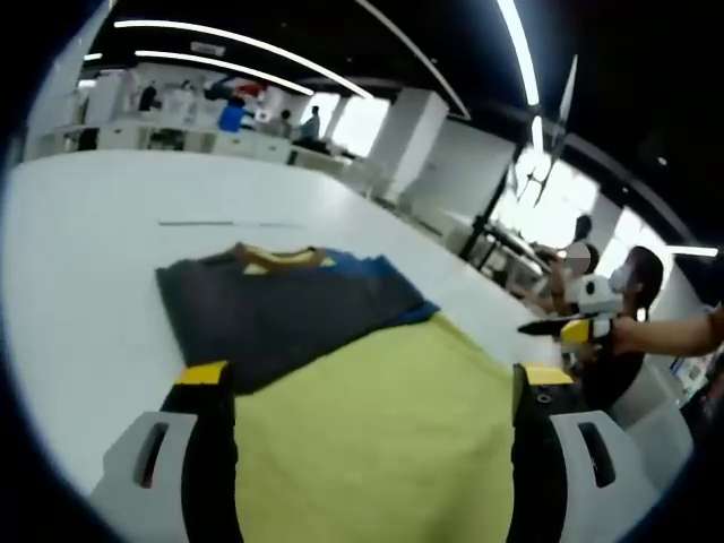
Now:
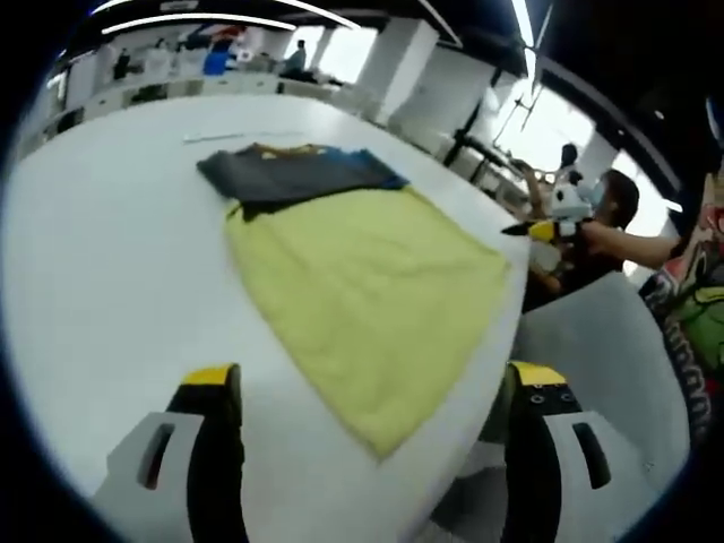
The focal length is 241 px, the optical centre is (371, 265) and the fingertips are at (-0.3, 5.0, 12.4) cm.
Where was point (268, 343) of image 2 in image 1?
out of view
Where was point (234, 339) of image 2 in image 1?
out of view
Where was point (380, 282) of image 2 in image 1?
[401, 496]
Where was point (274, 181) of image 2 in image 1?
[257, 323]
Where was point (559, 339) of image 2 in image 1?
out of view
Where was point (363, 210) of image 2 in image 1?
[382, 370]
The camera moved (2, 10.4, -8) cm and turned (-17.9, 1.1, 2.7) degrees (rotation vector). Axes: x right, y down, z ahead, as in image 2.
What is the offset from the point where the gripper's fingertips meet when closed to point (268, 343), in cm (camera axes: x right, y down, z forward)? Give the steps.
In image 1: out of view, so can't triangulate
Depth ≈ 14.5 cm
Right of the camera ≈ -6.9 cm
Down from the camera ≈ 5.2 cm
From the fingertips = (right, down, depth) - fingertips = (-6.9, 5.2, 14.5) - (-0.3, 5.0, 12.4) = (-6.6, 0.2, 2.1) cm
Is that point where the fingertips would close? no
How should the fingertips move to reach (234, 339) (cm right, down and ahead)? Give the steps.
In image 1: out of view, so can't triangulate
Depth ≈ 13.5 cm
Right of the camera ≈ -9.1 cm
Down from the camera ≈ 4.9 cm
From the fingertips = (right, down, depth) - fingertips = (-9.1, 4.9, 13.5) - (-0.3, 5.0, 12.4) = (-8.8, -0.1, 1.1) cm
Is that point where the fingertips would close? no
